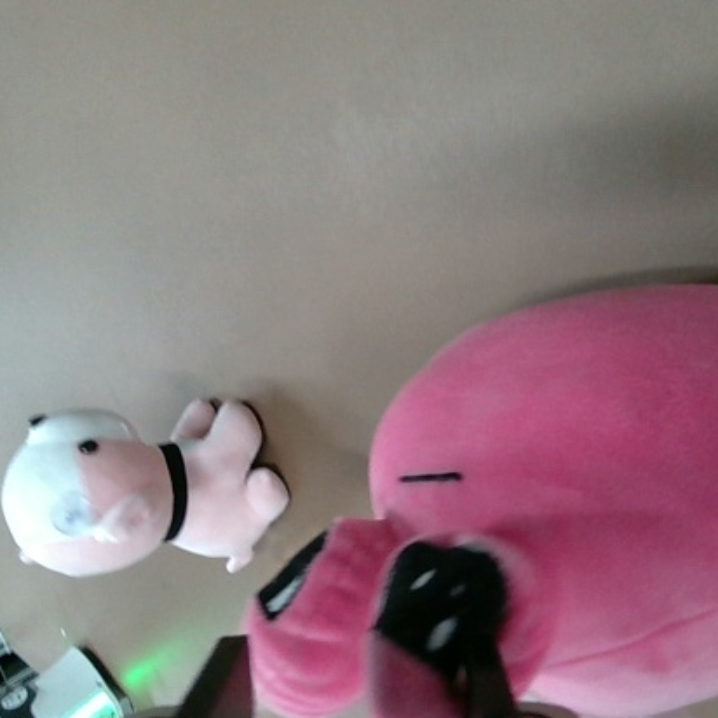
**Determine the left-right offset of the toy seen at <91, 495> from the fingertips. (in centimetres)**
Left 17.8 cm

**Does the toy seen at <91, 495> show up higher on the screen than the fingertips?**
Yes

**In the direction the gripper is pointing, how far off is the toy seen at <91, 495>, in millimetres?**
Approx. 255 mm

